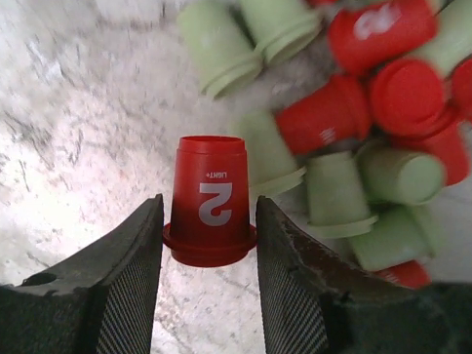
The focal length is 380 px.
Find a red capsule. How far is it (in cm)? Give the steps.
Position in the image: (212, 203)
Opposite edges: (173, 201), (248, 201)
Span in the image = 248 - 173 = 75 px
True span ~ 2.7 cm
Depth = focal length * true span / span in the image = 380 * 2.7 / 75 = 13.7 cm
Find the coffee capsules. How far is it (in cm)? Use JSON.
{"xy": [407, 95], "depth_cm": 17.8}
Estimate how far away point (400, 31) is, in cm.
17.4
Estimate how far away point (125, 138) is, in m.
0.210
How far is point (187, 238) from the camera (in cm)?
13.2
